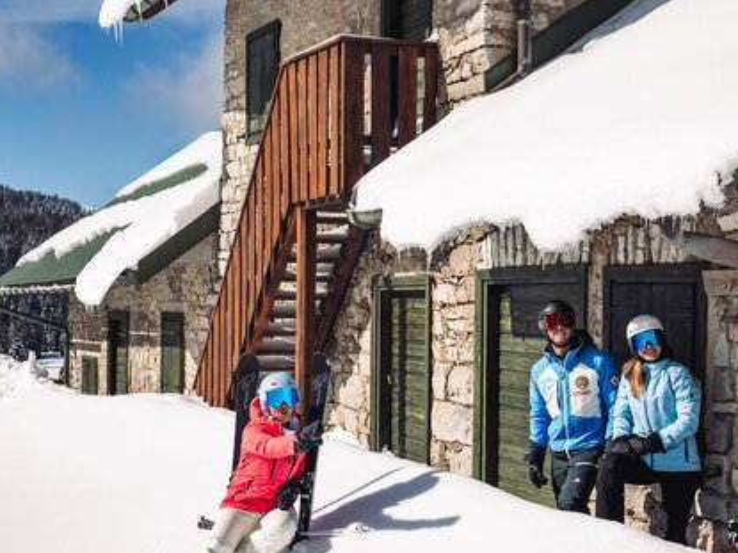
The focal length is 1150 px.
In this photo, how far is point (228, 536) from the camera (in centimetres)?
578

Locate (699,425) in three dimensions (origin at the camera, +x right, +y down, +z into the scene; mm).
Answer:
(1869, 844, 6385)

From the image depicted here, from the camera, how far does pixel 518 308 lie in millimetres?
8342

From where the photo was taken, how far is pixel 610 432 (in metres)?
6.39

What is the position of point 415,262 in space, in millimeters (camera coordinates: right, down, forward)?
(394, -120, 9737)

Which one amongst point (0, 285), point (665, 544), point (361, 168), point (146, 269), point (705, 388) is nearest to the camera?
point (665, 544)

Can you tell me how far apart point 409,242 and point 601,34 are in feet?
8.36

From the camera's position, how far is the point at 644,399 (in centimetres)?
614

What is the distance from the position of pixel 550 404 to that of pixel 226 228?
8.04 m

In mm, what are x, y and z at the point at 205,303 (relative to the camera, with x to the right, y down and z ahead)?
(-2092, 344, 14765)

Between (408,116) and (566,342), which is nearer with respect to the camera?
(566,342)

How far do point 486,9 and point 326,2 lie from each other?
3.22 m

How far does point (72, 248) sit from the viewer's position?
64.1 ft

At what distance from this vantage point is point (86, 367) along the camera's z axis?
1924 centimetres

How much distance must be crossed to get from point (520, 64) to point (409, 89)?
100 cm

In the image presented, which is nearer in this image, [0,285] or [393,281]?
[393,281]

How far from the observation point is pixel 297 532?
608 cm

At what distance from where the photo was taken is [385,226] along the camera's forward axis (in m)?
7.52

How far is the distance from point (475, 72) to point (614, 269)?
2478 millimetres

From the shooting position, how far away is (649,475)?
6.21 metres

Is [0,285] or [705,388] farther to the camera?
[0,285]

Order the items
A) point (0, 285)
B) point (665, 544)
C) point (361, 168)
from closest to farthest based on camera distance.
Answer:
point (665, 544) → point (361, 168) → point (0, 285)

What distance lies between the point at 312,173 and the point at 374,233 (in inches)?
54.1
